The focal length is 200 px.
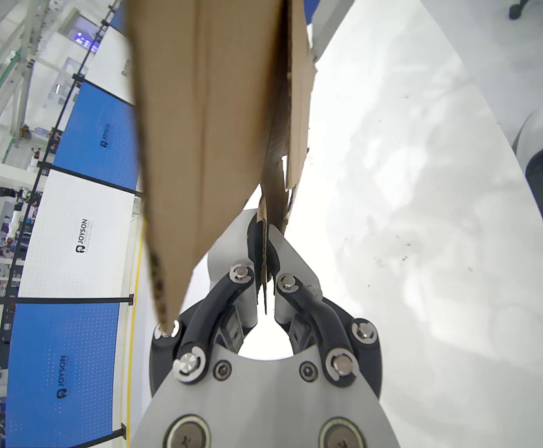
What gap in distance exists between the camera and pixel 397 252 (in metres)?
0.299

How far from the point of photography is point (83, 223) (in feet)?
7.450

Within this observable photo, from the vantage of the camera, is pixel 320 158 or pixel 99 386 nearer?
pixel 320 158

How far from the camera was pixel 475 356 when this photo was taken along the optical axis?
0.721 feet

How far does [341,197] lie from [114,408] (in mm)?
3162

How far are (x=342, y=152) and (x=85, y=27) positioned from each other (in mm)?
6281

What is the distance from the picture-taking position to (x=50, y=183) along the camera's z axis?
82.51 inches

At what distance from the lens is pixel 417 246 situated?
0.284 m

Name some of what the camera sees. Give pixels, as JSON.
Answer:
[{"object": "carton", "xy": [203, 127]}]

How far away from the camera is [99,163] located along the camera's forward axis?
2543mm

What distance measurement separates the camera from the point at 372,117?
36.4cm

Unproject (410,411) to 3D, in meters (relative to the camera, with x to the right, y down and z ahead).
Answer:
(0.194, 0.242, 0.246)

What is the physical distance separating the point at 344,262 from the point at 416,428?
24.0 centimetres

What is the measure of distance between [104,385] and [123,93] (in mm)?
3935

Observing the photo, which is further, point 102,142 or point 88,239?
point 102,142

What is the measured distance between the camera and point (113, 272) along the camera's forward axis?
7.883 feet

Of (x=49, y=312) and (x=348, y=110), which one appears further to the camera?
(x=49, y=312)

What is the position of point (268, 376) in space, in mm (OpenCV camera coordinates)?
(1, 42, 57)
